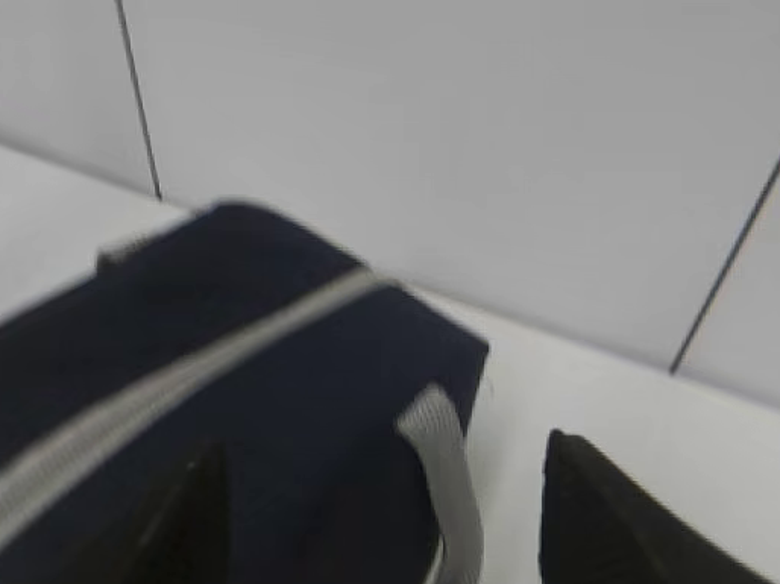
Straight-line range from the fingertips to the bag at (179,502): 3.7 centimetres.
